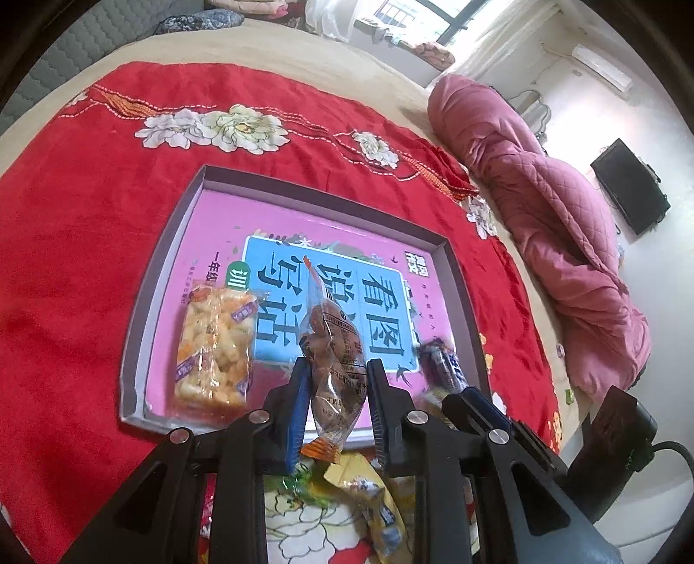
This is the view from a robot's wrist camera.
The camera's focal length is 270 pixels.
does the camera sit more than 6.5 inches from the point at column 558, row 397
yes
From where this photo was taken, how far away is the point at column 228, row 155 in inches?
10.2
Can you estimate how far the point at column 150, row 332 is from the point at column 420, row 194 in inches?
16.3
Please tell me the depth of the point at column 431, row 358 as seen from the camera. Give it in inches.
9.6
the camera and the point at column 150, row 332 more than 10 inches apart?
no
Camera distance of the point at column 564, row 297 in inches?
19.2
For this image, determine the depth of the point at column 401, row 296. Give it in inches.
10.8
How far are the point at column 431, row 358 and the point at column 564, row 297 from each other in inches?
20.5
